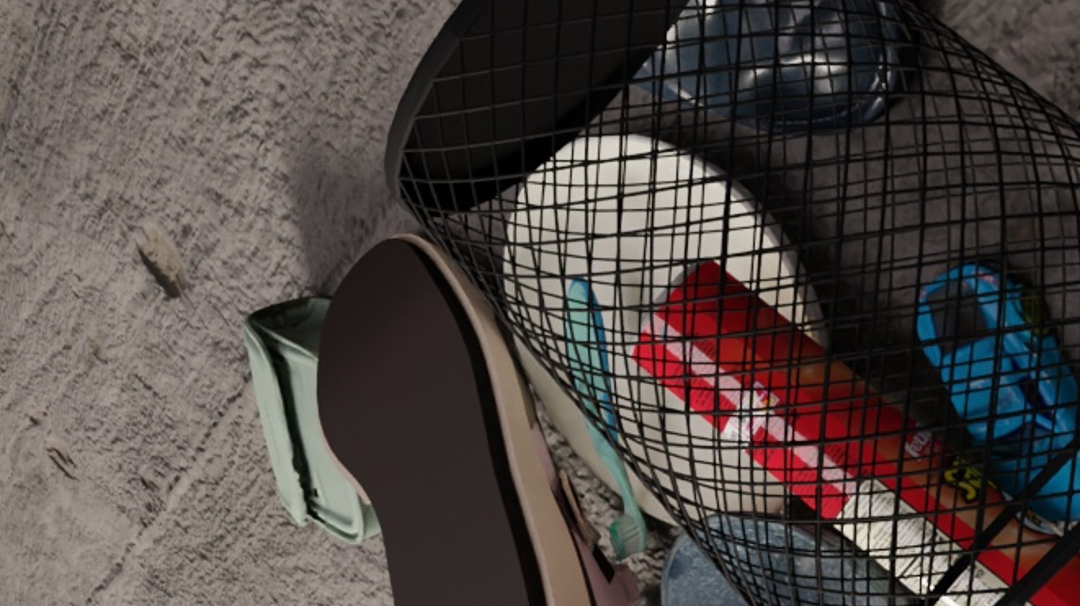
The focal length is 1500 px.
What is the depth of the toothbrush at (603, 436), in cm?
66.8
